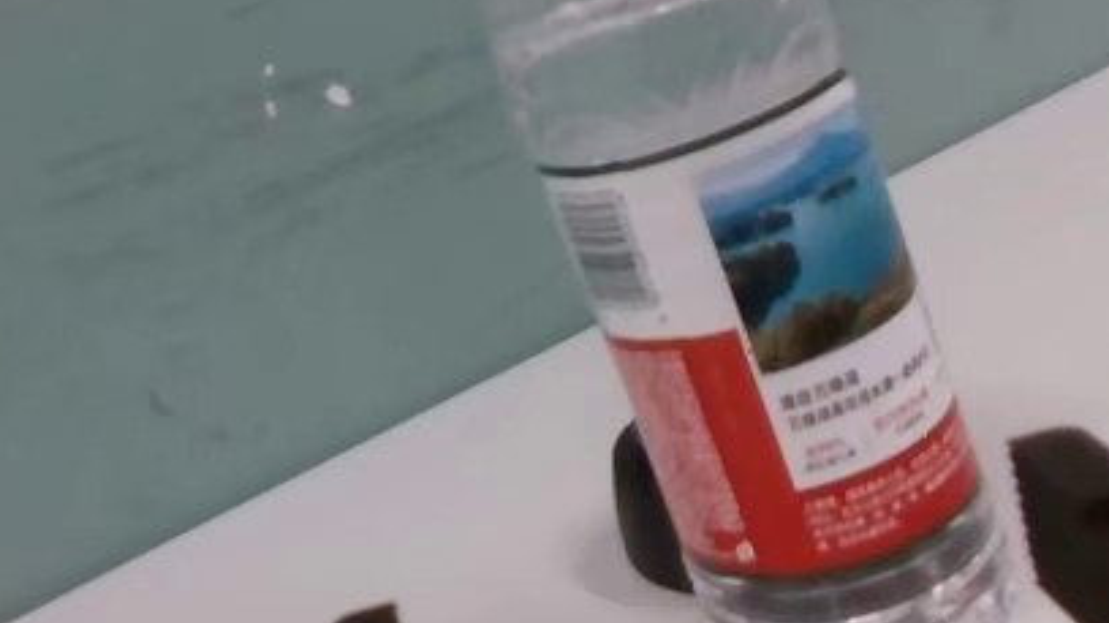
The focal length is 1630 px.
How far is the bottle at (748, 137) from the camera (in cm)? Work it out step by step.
True size ~ 6.0 cm
Edges: (555, 213), (854, 97)
Size in pixels = sqrt((854 - 555)**2 + (213 - 97)**2) = 321 px
Depth = focal length * true size / size in pixels = 1630 * 6.0 / 321 = 30.5 cm
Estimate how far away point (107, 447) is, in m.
0.581
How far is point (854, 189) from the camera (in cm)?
30.7
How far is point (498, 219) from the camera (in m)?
0.630
